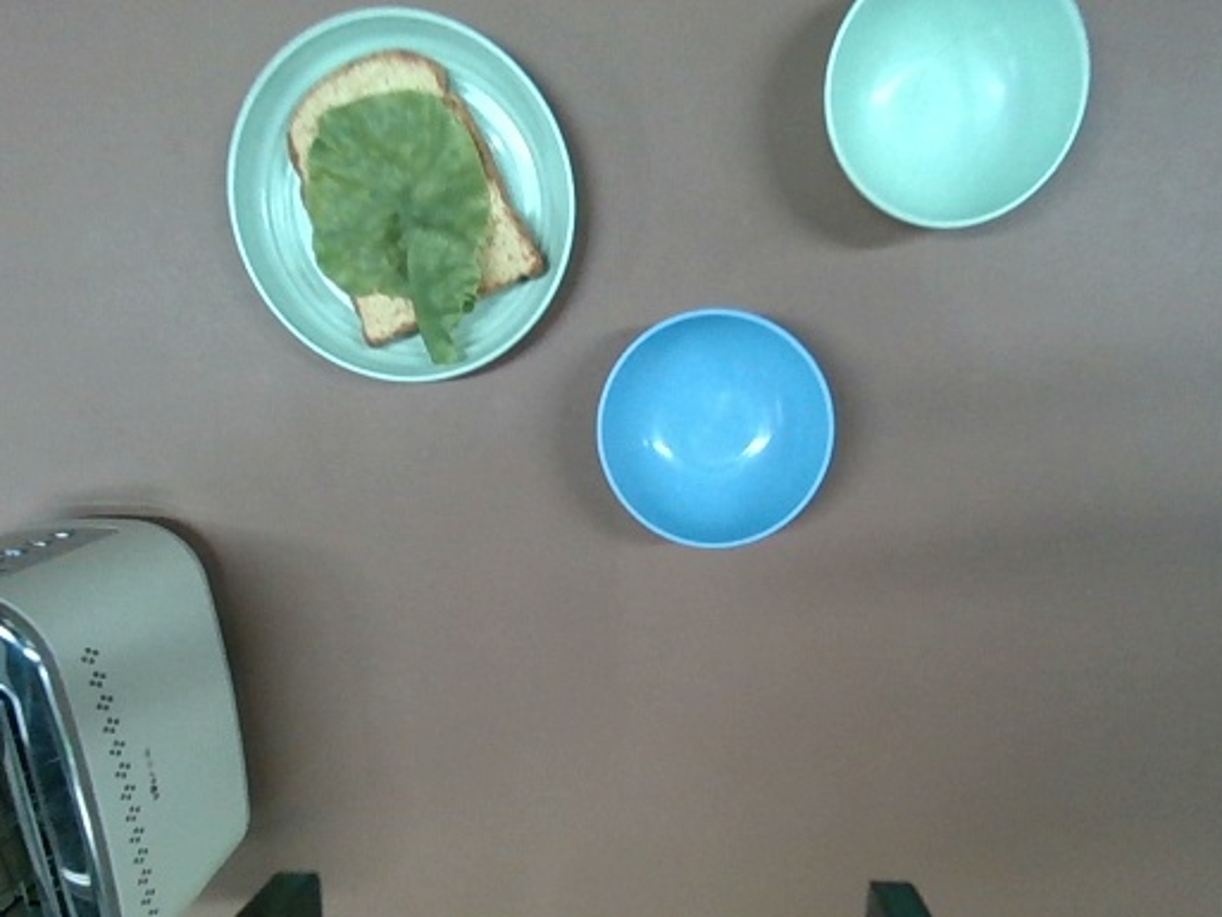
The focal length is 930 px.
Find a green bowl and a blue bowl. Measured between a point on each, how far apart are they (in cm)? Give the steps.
Green bowl: at (956, 96), depth ≈ 51.2 cm
Blue bowl: at (718, 418), depth ≈ 56.2 cm
Gap across the image ≈ 21.5 cm
Depth gap = 56.2 - 51.2 = 5.0 cm
Total distance = sqrt(gap across the image^2 + depth gap^2) = sqrt(21.5^2 + 5.0^2) = 22.1 cm
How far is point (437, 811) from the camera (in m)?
0.658
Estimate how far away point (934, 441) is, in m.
0.577
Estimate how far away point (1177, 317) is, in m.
0.551
